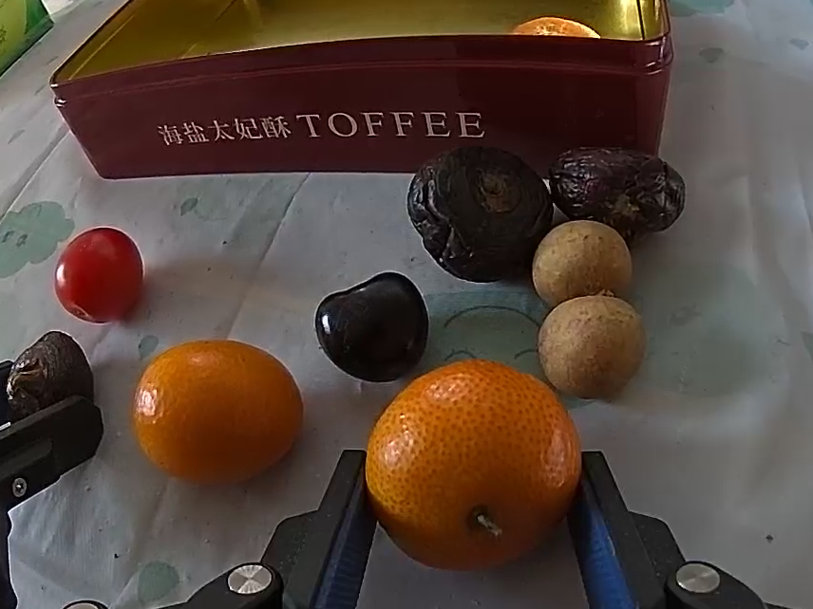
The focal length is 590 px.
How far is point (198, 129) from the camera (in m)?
0.185
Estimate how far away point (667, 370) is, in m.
0.141
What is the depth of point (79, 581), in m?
0.119
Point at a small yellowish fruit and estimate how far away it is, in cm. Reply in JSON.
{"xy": [581, 260], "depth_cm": 13.8}
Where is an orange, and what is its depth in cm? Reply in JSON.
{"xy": [476, 448], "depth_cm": 9.7}
